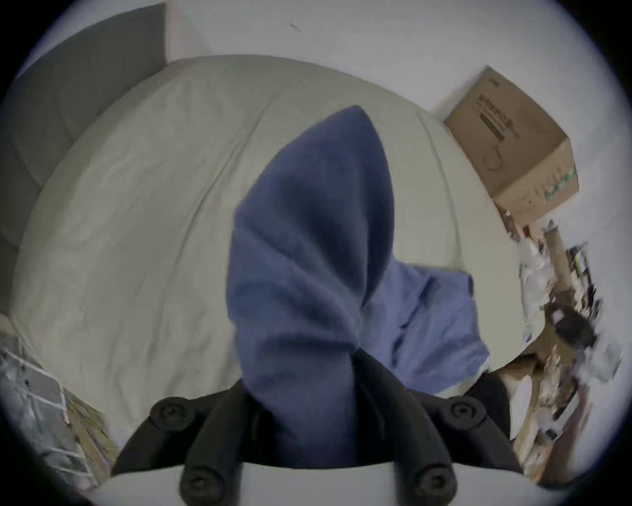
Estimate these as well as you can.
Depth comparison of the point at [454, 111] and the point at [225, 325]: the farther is the point at [454, 111].
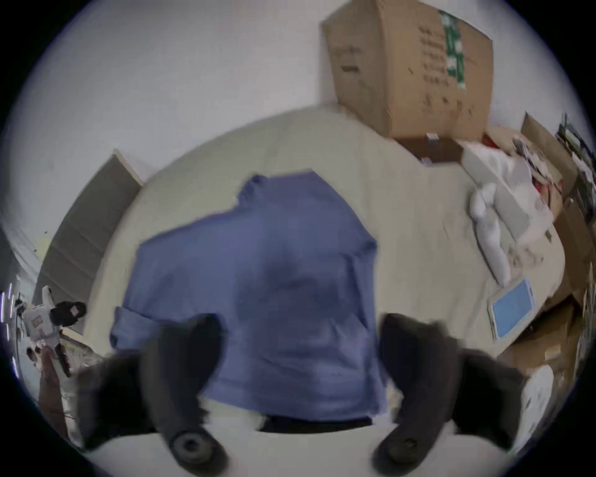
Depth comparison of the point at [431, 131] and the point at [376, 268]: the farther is the point at [431, 131].
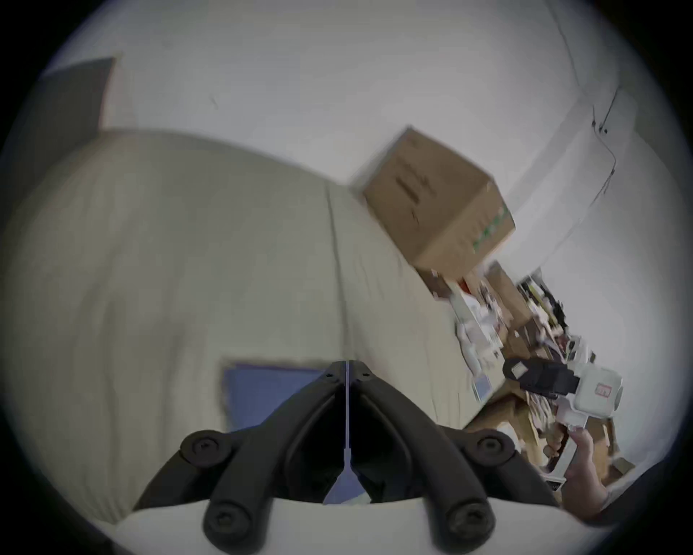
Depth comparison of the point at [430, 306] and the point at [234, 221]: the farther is the point at [430, 306].
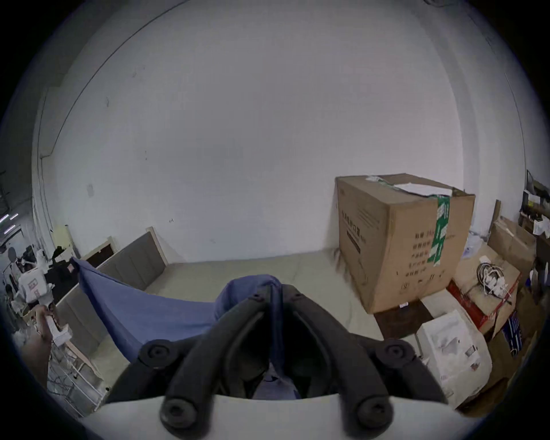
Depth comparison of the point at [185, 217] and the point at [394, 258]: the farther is the point at [185, 217].
